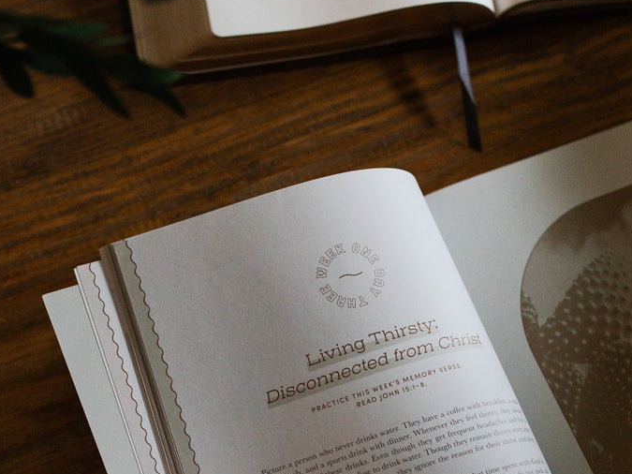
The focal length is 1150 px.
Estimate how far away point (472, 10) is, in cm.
52.2
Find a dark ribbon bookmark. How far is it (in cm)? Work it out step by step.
Pixel: (466, 90)
Edges: (456, 24), (477, 150)
Span in the image = √((477 − 456)² + (150 − 24)²) = 128 px
Physical span ≈ 5.7 cm
Distance = focal length × physical span / span in the image = 1150 × 5.7 / 128 = 51.2 cm
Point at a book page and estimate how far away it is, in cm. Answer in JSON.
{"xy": [359, 462], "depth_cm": 44.1}
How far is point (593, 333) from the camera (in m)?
0.491
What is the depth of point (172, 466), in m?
0.450
